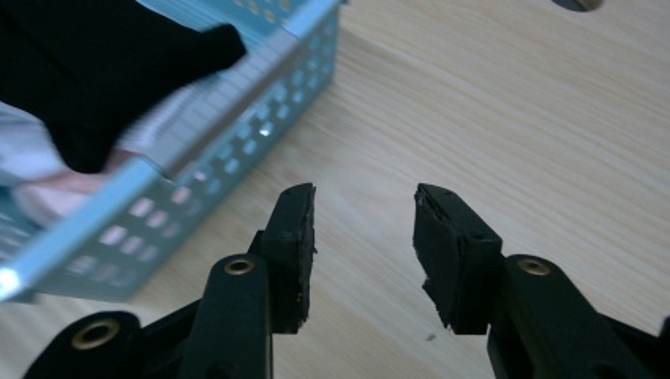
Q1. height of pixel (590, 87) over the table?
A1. It's 0.000 m up.

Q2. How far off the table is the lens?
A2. The camera is at 0.188 m.

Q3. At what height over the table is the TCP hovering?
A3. The drop is 0.084 m.

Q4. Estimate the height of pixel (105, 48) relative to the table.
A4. It's 0.040 m up.

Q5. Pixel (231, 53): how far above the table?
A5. It's 0.034 m up.

